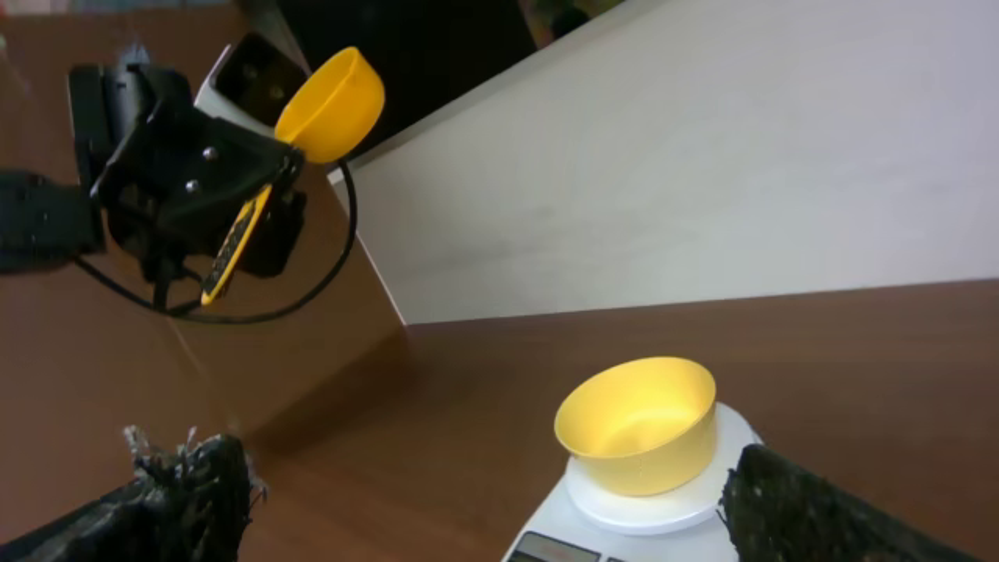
How wide should I open the fingers to get around the pale-yellow bowl seen at (636, 416), in centimeters? Format: JSON Answer: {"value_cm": 11.5}
From the camera's point of view, which is nearer: the pale-yellow bowl seen at (636, 416) or the white scale seen at (590, 525)? Format: JSON Answer: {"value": "white scale"}
how far is it the pale-yellow bowl seen at (636, 416) to the white scale seen at (590, 525)
Answer in centimeters. Format: JSON Answer: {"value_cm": 9.5}
